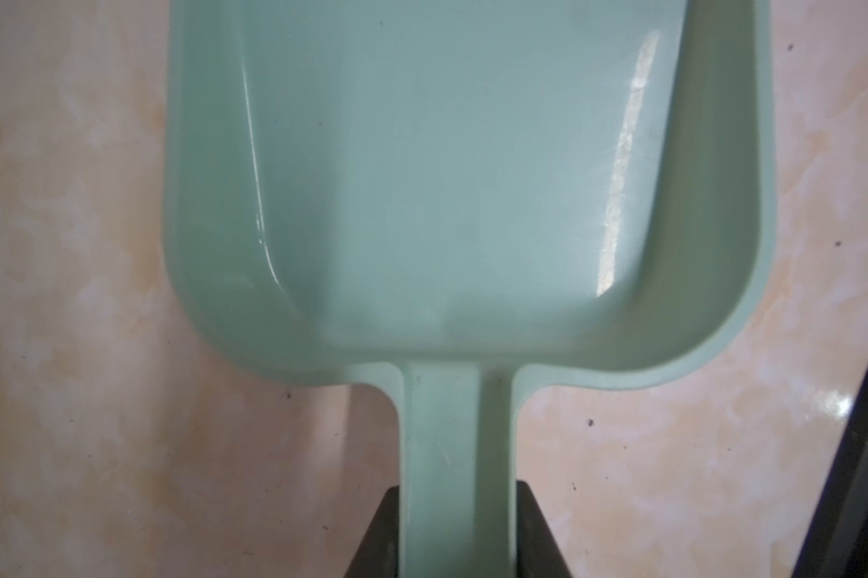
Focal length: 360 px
### How much reach is still needed along the approach axis to get level with the teal dustpan @ [472, 194]? Use a full sentence.
Looking down the gripper's axis, the fingertips are behind the teal dustpan @ [472, 194] by 2.0 in.

### How far up or down in the gripper frame must the TCP shift to be aligned with the teal dustpan @ [472, 194]? Use a full sentence.
The gripper's vertical error to the teal dustpan @ [472, 194], expressed in its own frame, is 2.6 in up.

### How far left or right of the fingertips is the teal dustpan @ [472, 194]? Use a full sentence.
The off-center distance of the teal dustpan @ [472, 194] from the gripper centerline is 0.3 in right.

